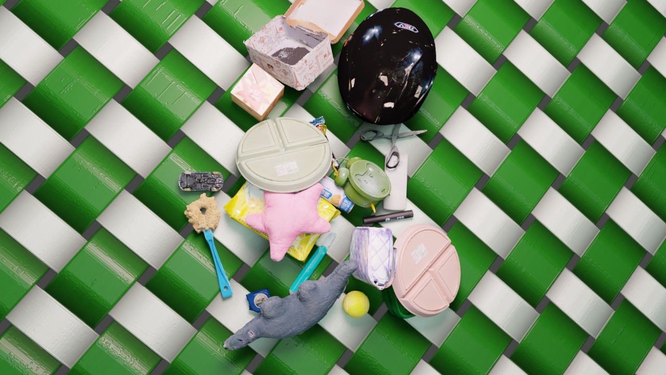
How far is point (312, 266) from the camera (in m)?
1.179
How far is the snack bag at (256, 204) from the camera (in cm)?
115.7
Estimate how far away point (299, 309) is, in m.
1.071
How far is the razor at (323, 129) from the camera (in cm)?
120.9
